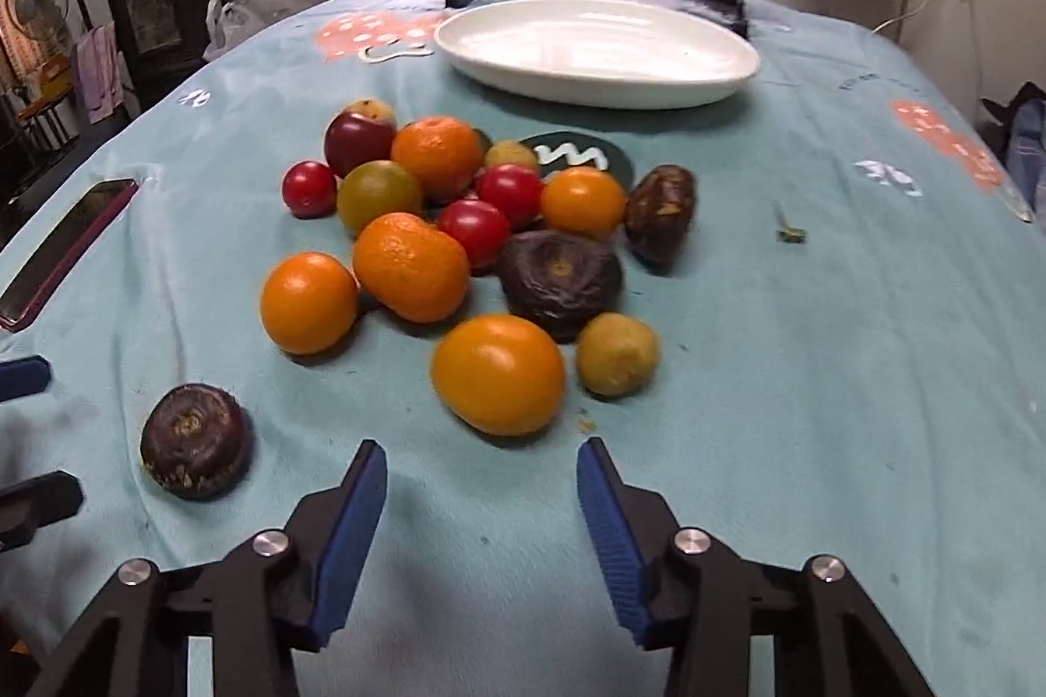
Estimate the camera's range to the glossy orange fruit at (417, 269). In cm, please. about 16.2 centimeters
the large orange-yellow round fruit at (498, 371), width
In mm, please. about 40 millimeters
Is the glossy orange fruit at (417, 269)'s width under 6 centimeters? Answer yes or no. yes
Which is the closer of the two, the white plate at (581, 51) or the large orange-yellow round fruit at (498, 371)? the large orange-yellow round fruit
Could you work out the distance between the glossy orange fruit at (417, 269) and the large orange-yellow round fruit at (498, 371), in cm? about 5.0 centimeters
